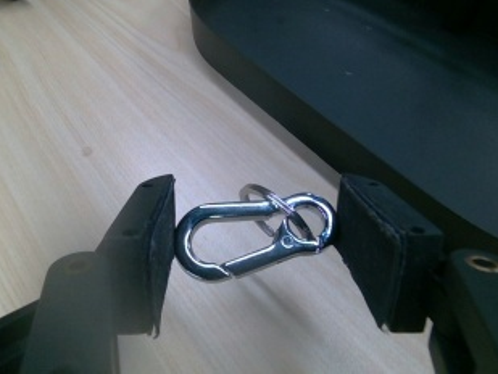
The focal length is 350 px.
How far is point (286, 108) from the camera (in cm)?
18.2
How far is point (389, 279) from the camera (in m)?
0.072
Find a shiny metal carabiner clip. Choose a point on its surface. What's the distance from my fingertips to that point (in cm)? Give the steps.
Where the fingertips would meet: pixel (252, 200), depth ≈ 11.2 cm
Shiny metal carabiner clip: pixel (289, 247), depth ≈ 8.9 cm
Ahead = object depth − fingertip depth = 8.9 − 11.2 = -2.3 cm
Right of the fingertips ≈ 0.7 cm
Down from the fingertips ≈ 1.1 cm
Straight-line distance = √(ahead² + right² + down²) = √((-2.3)² + 0.7² + 1.1²) = 2.6 cm
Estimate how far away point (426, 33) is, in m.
0.229
